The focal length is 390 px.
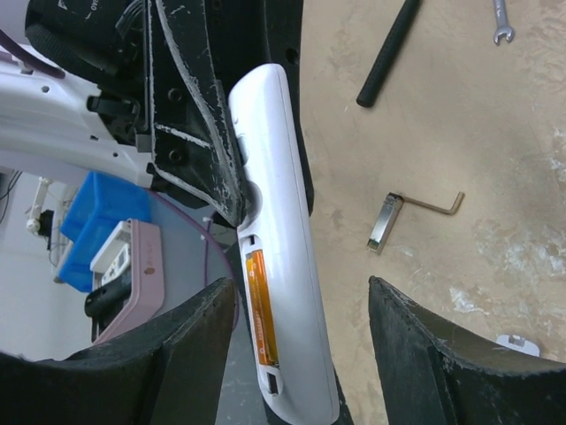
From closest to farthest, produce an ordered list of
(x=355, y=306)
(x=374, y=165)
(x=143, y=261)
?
(x=355, y=306)
(x=374, y=165)
(x=143, y=261)

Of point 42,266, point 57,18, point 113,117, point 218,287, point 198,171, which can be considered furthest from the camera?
point 42,266

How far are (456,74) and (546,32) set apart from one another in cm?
7.4

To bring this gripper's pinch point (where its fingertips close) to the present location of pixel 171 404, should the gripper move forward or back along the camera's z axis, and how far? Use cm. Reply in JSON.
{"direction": "back", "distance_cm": 6.9}

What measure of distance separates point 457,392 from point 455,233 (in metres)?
0.273

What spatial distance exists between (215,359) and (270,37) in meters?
0.144

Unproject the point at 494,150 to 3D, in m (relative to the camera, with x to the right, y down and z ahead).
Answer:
(0.172, -0.051, 0.302)

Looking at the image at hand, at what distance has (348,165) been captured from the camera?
0.422 meters

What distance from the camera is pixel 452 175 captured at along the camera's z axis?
12.75 inches

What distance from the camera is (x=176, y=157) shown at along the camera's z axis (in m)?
0.198

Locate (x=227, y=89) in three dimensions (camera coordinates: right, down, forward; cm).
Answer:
(-2.7, -6.1, 19.4)

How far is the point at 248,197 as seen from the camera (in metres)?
0.148

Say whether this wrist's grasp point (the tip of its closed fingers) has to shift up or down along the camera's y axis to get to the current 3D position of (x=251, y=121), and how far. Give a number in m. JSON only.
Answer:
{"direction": "up", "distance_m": 0.063}

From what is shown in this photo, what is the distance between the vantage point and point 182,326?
91mm

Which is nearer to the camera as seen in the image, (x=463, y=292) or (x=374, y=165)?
(x=463, y=292)

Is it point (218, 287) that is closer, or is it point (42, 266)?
point (218, 287)

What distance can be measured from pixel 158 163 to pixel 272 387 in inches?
4.79

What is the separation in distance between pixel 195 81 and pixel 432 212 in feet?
0.795

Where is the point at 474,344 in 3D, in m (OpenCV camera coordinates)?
(0.040, 0.028, 0.078)

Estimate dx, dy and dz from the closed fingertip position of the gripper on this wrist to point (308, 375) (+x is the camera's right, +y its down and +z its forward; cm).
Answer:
(0.3, 3.0, -1.3)

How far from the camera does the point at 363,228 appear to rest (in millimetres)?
382

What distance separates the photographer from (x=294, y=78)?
185mm

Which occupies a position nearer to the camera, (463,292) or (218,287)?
(218,287)

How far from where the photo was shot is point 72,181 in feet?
3.372

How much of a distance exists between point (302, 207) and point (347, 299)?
25.3 cm

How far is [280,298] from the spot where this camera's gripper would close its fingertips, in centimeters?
1.2

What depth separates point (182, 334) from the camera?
0.285ft
